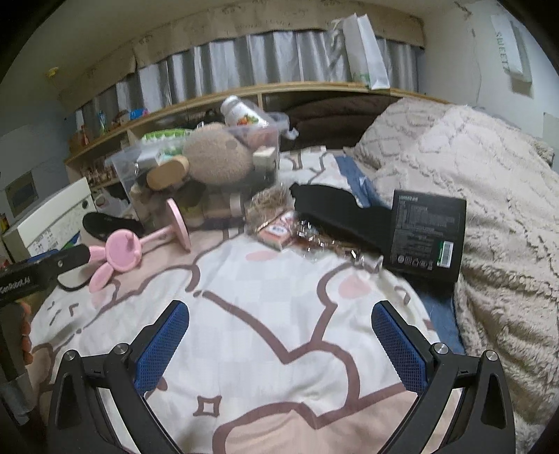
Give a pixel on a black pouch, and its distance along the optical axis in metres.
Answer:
(335, 209), 0.332 metres

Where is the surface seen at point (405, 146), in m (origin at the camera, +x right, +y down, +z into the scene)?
(0.367, -0.278, 0.522)

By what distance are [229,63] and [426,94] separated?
3.946 ft

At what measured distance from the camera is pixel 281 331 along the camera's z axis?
215 mm

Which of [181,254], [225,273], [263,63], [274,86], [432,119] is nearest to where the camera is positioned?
[225,273]

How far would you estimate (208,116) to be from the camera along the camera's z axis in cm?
45.5

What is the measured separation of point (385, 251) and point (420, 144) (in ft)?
1.097

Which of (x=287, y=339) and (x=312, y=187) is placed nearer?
(x=287, y=339)

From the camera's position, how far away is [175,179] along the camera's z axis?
348 millimetres

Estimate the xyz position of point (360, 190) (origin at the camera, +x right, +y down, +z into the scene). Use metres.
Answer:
(0.199, -0.126, 0.510)

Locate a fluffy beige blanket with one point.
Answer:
(489, 195)

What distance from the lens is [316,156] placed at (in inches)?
26.41

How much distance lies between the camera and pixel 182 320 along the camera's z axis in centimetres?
9.9

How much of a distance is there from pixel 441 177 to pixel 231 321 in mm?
403

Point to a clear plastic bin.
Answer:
(126, 161)

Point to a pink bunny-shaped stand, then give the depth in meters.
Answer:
(120, 256), 0.300 meters

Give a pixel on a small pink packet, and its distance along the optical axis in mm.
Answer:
[279, 232], 359 mm

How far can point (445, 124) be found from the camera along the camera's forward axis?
0.339 meters

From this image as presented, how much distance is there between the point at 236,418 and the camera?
0.137 meters

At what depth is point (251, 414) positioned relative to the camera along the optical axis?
14.2cm

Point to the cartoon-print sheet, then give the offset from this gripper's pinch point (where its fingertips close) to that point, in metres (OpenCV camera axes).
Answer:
[273,286], offset (-0.012, 0.023, 0.146)

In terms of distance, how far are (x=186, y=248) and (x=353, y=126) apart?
768 millimetres

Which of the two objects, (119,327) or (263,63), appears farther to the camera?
(263,63)
